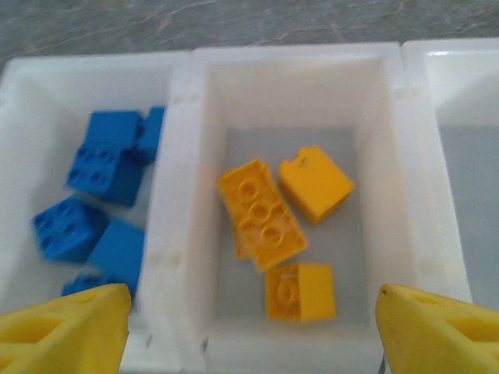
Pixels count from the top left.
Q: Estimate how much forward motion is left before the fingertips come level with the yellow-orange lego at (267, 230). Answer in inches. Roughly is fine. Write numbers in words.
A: Three inches
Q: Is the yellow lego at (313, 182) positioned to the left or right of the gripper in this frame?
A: Right
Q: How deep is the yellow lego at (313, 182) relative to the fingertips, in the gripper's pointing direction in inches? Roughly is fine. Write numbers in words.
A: Four inches
